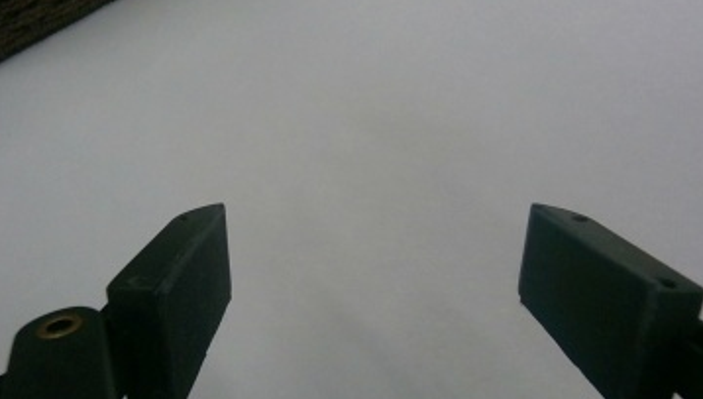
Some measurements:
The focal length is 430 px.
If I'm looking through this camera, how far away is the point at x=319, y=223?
It's about 19.4 centimeters away.
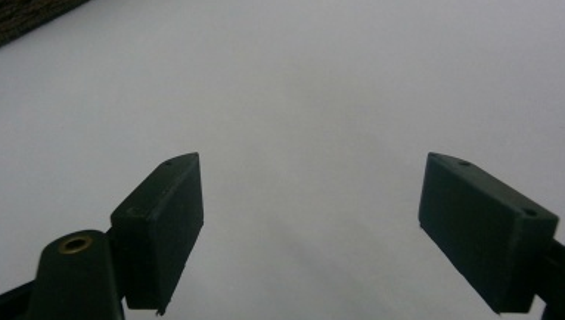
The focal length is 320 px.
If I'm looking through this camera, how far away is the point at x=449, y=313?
It's about 14.8 centimeters away.
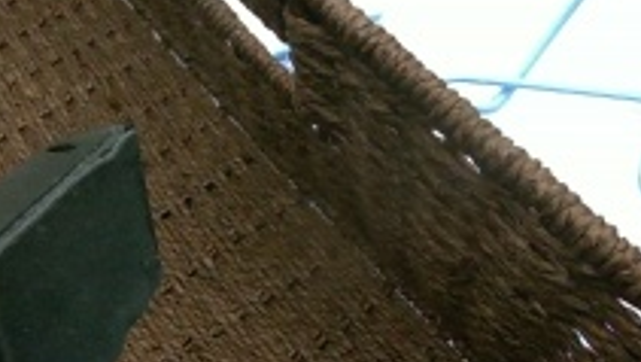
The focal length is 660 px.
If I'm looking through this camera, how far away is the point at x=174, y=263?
It's about 24.6 centimeters away.
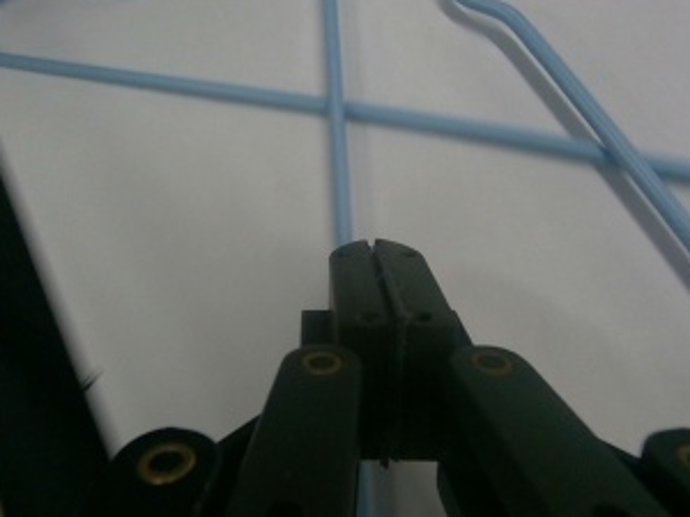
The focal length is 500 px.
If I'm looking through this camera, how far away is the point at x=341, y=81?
It's about 14.7 centimeters away.
